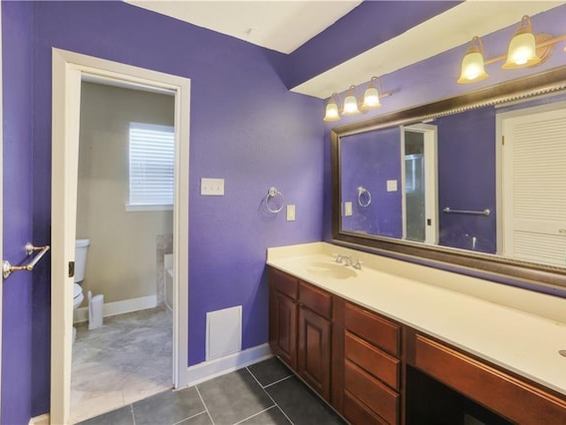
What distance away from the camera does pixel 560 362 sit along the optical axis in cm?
88

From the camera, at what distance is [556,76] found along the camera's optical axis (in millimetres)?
1151

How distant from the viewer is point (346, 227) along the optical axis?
2.33m

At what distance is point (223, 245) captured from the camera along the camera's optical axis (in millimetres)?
2111

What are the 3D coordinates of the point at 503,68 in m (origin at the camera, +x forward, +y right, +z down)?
(1.22, 0.97, -0.63)

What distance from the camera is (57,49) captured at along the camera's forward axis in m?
1.57

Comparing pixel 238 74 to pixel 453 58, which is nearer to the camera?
pixel 453 58

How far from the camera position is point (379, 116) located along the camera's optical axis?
6.54ft

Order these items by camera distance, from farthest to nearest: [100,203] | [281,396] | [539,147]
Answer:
[100,203]
[281,396]
[539,147]

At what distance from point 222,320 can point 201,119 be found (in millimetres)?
1450

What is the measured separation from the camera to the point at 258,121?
7.22ft

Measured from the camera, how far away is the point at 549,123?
1211 mm

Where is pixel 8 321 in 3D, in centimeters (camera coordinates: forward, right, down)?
(116, -108, 43)

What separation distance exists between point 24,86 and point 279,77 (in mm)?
1570

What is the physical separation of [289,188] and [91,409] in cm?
195

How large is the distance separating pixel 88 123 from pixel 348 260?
2881 millimetres

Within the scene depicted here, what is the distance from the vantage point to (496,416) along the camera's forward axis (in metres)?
1.43

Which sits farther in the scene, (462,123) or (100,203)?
(100,203)

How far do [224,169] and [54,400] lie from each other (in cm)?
165

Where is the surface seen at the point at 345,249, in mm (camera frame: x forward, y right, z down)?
(2293, 507, 302)

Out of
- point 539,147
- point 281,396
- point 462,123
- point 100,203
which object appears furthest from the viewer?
point 100,203

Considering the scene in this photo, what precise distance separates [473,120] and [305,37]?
1.28 metres

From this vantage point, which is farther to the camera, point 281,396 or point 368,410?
point 281,396
